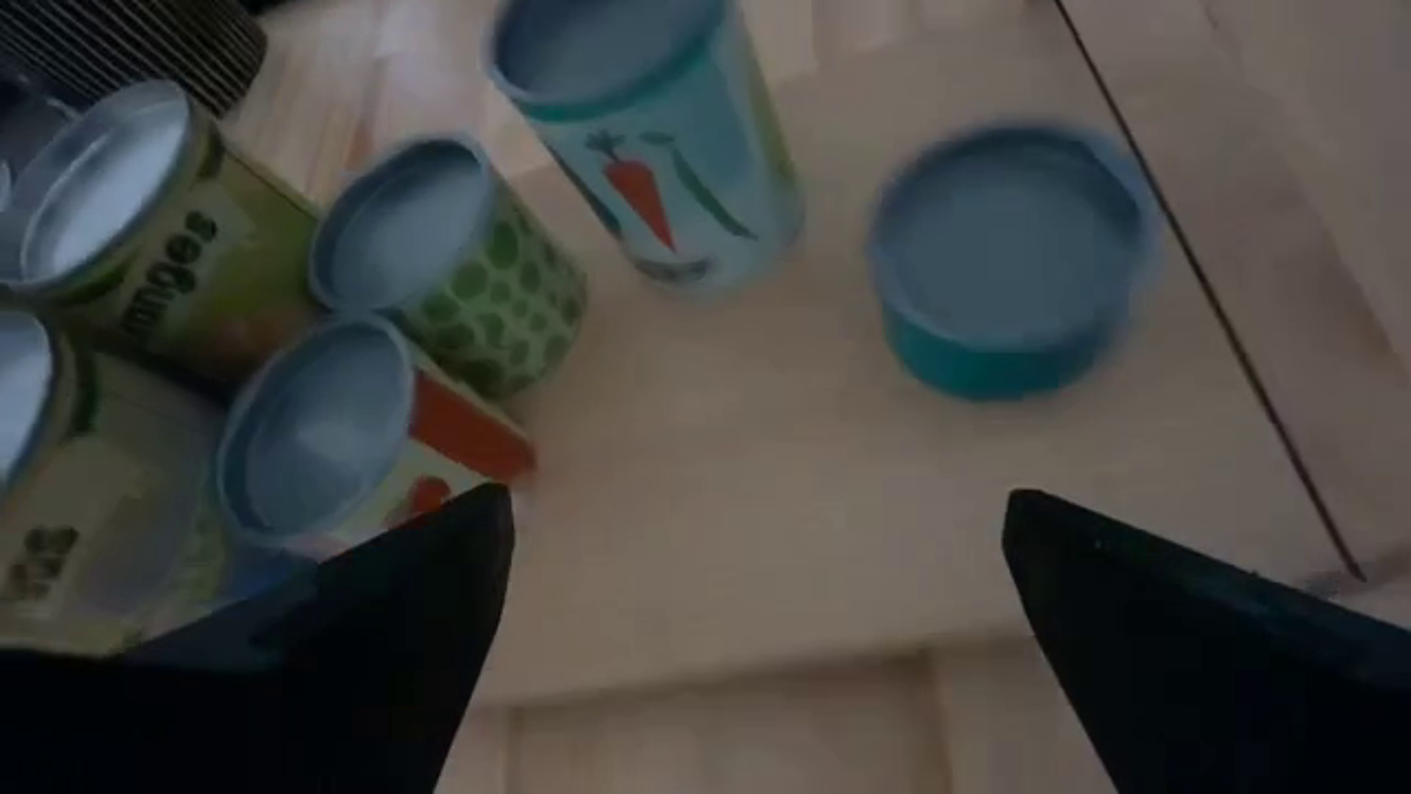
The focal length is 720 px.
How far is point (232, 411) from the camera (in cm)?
20.0
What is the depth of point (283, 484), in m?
0.188
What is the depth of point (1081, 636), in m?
0.090
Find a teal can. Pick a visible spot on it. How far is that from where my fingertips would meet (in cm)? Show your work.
Where the fingertips would meet: pixel (777, 529), depth ≈ 11.0 cm
Teal can: pixel (1015, 252), depth ≈ 17.6 cm
Ahead = object depth - fingertip depth = 17.6 - 11.0 = 6.6 cm
Right of the fingertips ≈ 6.5 cm
Down from the fingertips ≈ -5.7 cm
Distance = sqrt(ahead^2 + right^2 + down^2) = sqrt(6.6^2 + 6.5^2 + (-5.7)^2) = 10.9 cm
